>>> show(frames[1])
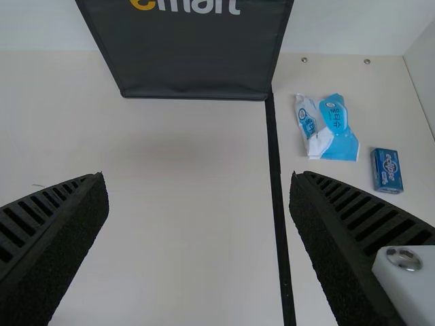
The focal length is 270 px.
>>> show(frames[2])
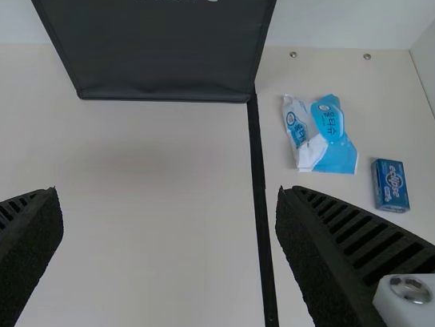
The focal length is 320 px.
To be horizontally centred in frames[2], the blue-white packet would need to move left.
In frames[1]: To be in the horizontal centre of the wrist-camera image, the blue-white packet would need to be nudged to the left.
